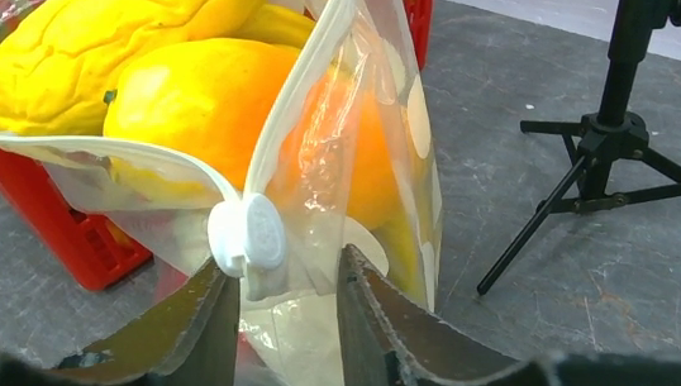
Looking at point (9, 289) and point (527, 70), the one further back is point (527, 70).
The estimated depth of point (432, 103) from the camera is 51.9 centimetres.
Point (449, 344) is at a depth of 8.3 centimetres.
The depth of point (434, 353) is 7.8 centimetres.
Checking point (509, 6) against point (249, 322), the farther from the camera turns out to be point (509, 6).
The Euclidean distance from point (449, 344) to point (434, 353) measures 0.6 centimetres.
